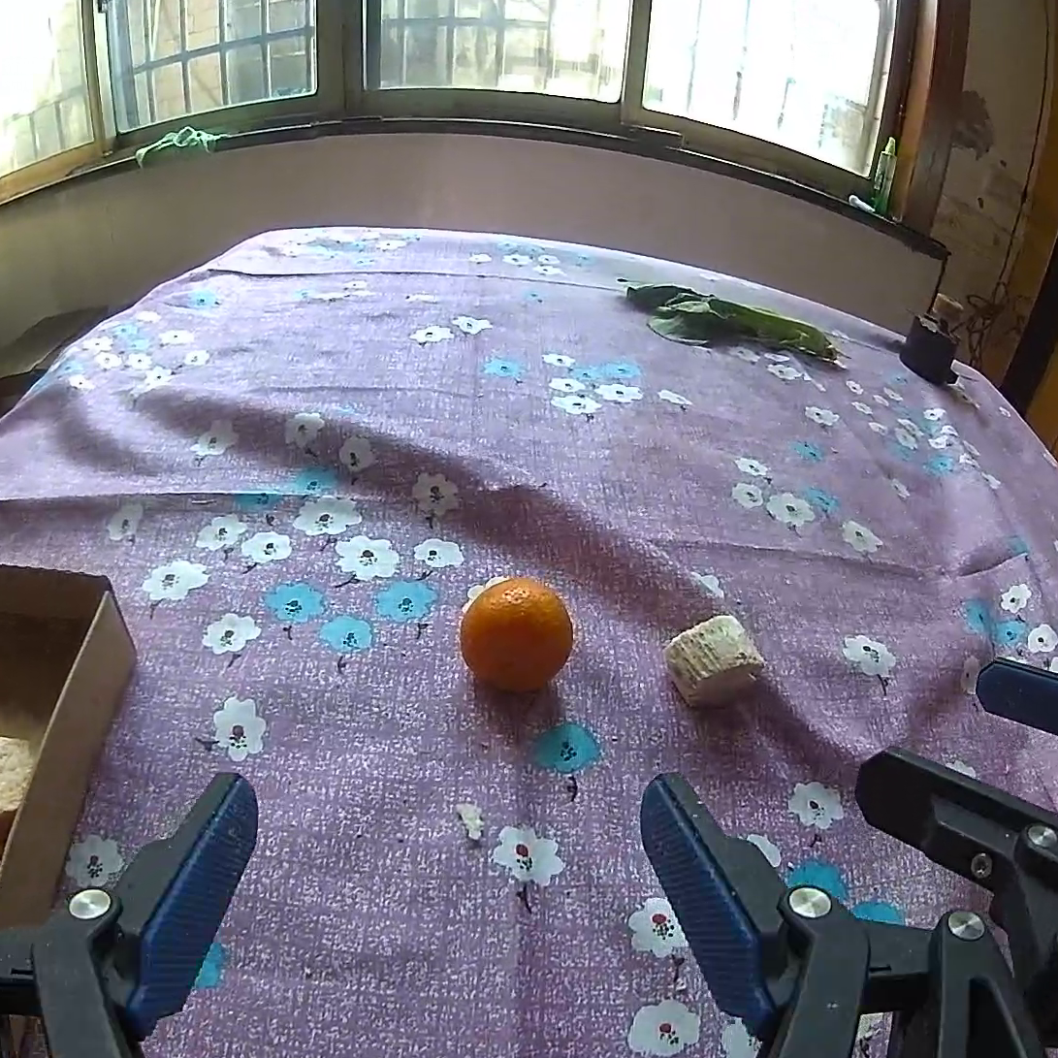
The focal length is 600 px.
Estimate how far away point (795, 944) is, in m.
0.062
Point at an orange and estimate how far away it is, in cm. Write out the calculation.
Position in the image: (517, 633)
Edge pixels: (460, 629), (575, 642)
Span in pixels = sqrt((575 - 460)**2 + (642 - 629)**2) = 116 px
Actual span ~ 3.6 cm
Depth = focal length * actual span / span in pixels = 600 * 3.6 / 116 = 18.6 cm
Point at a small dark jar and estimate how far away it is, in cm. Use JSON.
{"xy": [929, 344], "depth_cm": 40.8}
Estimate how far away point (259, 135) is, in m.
0.900
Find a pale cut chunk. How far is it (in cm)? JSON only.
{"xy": [712, 659], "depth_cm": 17.6}
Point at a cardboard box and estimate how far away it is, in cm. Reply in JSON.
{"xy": [94, 644], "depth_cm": 16.3}
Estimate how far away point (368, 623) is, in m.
0.213
